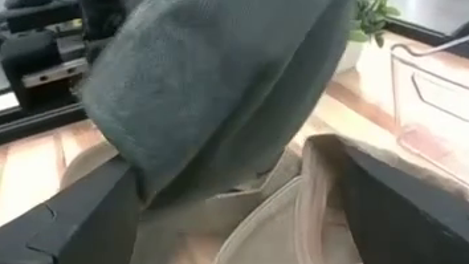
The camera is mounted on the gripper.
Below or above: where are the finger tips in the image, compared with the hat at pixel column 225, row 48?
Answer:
In the image, the finger tips are below the hat at pixel column 225, row 48.
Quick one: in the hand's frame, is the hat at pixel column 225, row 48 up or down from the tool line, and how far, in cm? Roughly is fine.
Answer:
The TCP, moving up or down in the gripper frame to center on the hat at pixel column 225, row 48, needs to go 3 cm up.
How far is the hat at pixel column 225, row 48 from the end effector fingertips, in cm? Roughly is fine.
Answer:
The hat at pixel column 225, row 48 lies roughly 3 cm from the fingertips.
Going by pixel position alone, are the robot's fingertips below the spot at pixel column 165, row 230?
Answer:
No.
